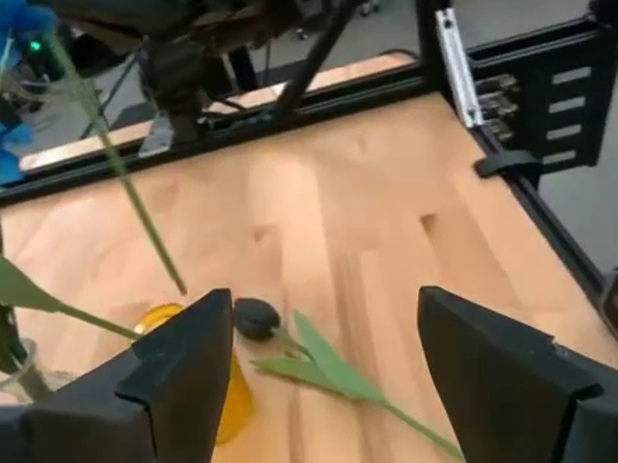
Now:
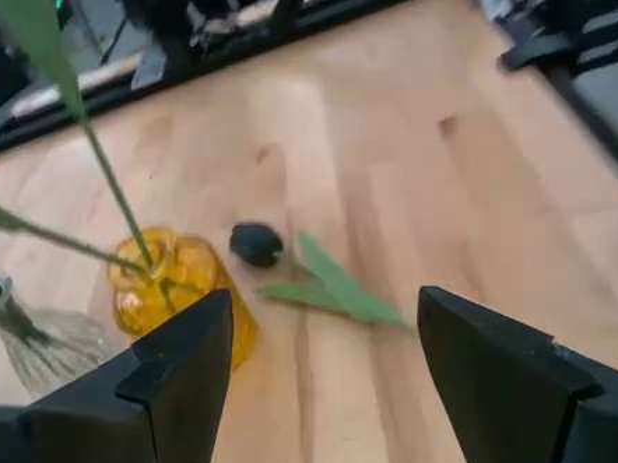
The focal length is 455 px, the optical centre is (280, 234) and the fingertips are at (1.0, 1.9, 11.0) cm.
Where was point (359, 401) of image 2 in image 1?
out of view
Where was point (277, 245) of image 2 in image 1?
[274, 321]
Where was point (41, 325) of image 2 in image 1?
[55, 386]
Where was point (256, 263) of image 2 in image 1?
[253, 337]
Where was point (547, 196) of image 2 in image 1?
[512, 294]
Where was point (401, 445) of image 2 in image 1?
out of view
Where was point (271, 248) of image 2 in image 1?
[269, 323]
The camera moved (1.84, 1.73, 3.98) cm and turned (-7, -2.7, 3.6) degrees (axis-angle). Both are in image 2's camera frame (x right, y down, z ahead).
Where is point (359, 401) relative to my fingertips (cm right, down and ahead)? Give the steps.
Same point in image 1: out of view, so can't triangulate
Depth ≈ 26.0 cm
Right of the camera = (x − centre x) × depth / focal length = (359 − 280) × 26.0 / 455 = 4.5 cm
Down from the camera = (y − centre y) × depth / focal length = (401 − 234) × 26.0 / 455 = 9.5 cm
From the fingertips = (right, down, depth) − fingertips = (4.5, 9.5, 26.0) − (1.0, 1.9, 11.0) = (3.5, 7.6, 15.0) cm
Between the fingers? no
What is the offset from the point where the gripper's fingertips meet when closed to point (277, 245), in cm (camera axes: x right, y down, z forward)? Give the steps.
Same point in image 1: (274, 321)
Lens distortion: small
Corrected for the turn = (274, 321) rotated by (7, 2.7, -3.6) degrees = (299, 264)
Parallax in x = 299 − 277 = 22 px
Pixels from centre = 299 − 280 = 19 px
Depth = (focal length × move right − pixels from centre × move ahead) / parallax = (455 × 1.84 − 19 × 3.98) / 22 = (837.2 − 75.62) / 22 = 761.58 / 22 = 34.6 cm
Right of the camera = (x − centre x) × depth / focal length = (277 − 280) × 34.6 / 455 = -0.2 cm
Down from the camera = (y − centre y) × depth / focal length = (245 − 234) × 34.6 / 455 = 0.8 cm
From the fingertips = (right, down, depth) − fingertips = (-0.2, 0.8, 34.6) − (1.0, 1.9, 11.0) = (-1.2, -1.1, 23.6) cm
Between the fingers? no
